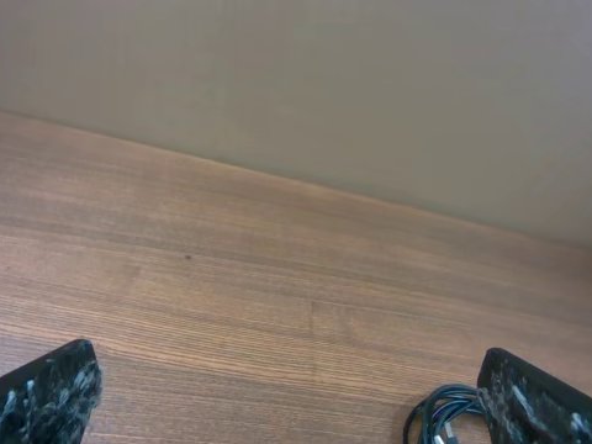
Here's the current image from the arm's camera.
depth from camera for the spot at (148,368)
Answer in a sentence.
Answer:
The distance from the camera to the spot at (148,368) is 0.281 m.
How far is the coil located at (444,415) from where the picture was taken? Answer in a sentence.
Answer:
The camera sees the coil located at (444,415) at a depth of 0.297 m.
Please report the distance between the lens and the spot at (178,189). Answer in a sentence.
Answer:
From the viewpoint of this photo, the spot at (178,189) is 0.507 m away.
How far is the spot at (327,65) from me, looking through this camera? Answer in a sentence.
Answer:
Along the camera's viewing axis, the spot at (327,65) is 0.556 m out.
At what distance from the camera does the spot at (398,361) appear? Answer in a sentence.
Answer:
The estimated depth of the spot at (398,361) from the camera is 0.352 m.
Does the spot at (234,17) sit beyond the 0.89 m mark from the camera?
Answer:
No
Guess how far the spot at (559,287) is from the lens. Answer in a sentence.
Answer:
From the lens, the spot at (559,287) is about 0.560 m away.
